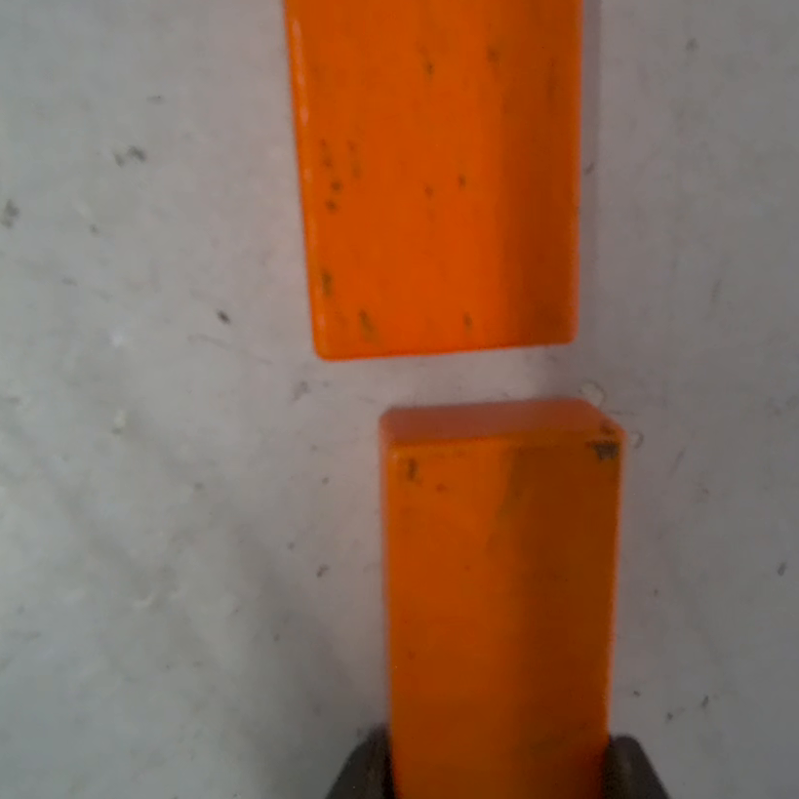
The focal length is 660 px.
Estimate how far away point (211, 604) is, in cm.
8.3
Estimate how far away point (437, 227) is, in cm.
6.7
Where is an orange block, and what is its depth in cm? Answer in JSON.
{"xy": [504, 472], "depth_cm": 7.4}
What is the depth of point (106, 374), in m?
0.07
